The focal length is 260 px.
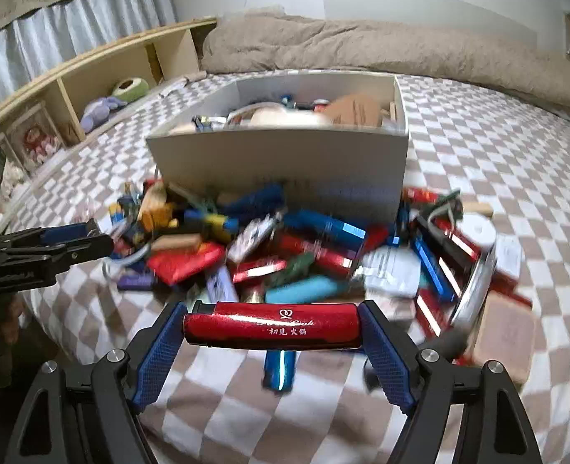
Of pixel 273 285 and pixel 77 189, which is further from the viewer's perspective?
pixel 77 189

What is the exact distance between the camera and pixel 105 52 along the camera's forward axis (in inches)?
21.65

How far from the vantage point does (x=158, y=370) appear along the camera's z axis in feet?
0.242

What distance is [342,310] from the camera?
111 millimetres

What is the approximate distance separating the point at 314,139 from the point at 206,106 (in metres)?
0.269

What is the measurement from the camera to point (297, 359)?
17.7 cm

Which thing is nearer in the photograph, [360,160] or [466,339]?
[466,339]

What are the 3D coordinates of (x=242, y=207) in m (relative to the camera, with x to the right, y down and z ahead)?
(-0.045, -0.026, 0.265)

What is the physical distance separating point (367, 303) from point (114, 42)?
1043 mm

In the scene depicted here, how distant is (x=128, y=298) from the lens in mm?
234

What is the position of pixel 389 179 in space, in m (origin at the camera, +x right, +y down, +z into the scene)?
(0.095, -0.047, 0.218)

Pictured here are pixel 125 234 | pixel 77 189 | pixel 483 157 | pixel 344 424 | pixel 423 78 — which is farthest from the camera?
pixel 423 78

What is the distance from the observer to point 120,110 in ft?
2.551

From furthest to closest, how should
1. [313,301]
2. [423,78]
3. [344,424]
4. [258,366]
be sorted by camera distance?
[423,78], [313,301], [258,366], [344,424]

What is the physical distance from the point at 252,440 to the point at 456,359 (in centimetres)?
16.0

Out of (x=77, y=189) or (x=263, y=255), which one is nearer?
(x=263, y=255)

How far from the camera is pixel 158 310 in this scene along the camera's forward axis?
22.1 cm

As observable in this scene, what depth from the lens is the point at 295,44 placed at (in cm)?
88.0

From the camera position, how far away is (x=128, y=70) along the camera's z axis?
879 mm

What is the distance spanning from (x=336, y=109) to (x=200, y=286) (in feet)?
0.766

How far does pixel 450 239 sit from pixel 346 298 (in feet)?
0.402

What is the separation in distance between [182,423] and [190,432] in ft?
0.035

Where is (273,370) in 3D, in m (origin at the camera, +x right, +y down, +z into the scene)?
(-0.008, 0.099, 0.165)
